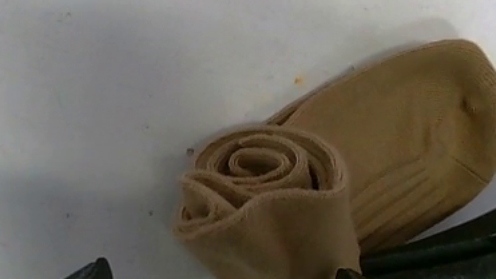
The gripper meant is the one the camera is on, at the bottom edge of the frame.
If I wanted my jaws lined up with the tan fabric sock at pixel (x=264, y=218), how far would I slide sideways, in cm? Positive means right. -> 1.1
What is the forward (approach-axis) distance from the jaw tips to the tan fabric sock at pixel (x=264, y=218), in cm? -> 0.6
